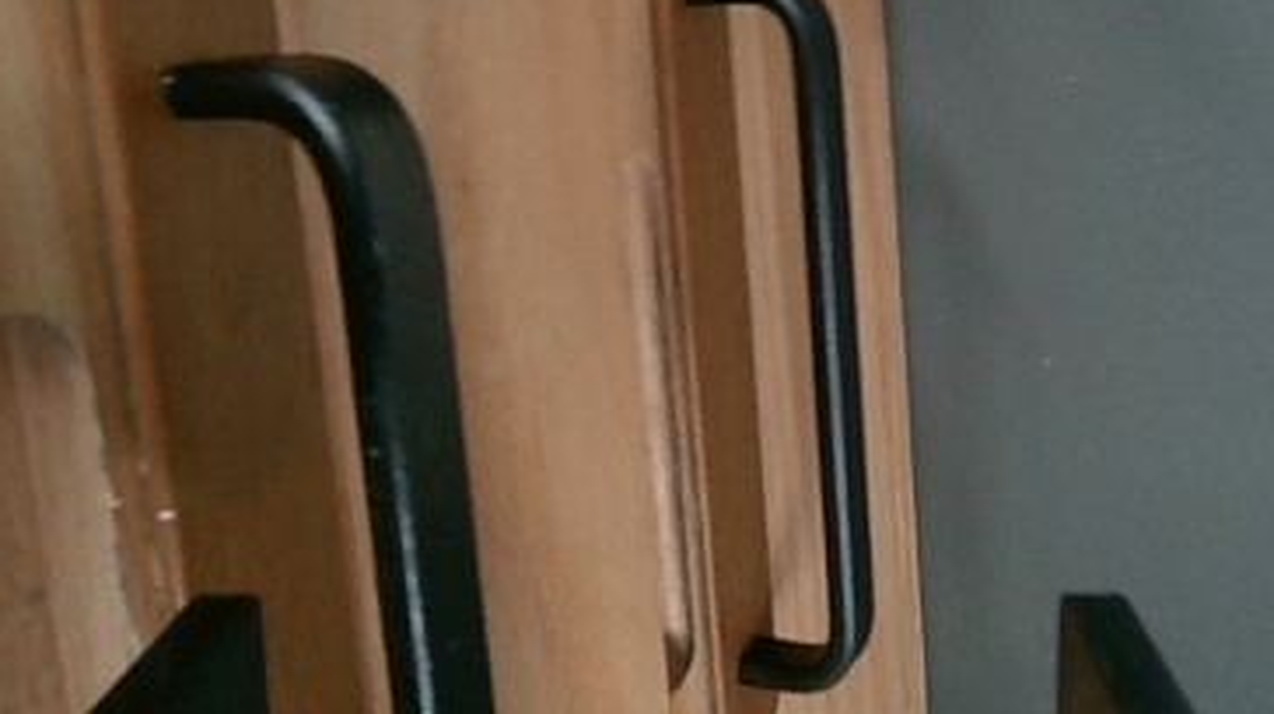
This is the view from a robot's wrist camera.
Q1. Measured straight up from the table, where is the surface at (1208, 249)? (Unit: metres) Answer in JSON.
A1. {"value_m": 0.000}

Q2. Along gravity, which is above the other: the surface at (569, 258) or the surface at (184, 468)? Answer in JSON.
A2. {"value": "surface at (184, 468)"}

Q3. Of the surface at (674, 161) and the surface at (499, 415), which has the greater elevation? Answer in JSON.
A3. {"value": "surface at (499, 415)"}

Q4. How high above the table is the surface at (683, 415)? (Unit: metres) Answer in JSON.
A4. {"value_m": 0.151}

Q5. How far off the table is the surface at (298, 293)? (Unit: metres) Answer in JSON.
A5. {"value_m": 0.268}

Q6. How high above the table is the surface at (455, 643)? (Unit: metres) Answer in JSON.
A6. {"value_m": 0.280}

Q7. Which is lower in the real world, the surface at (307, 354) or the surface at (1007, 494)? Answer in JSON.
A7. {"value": "surface at (1007, 494)"}

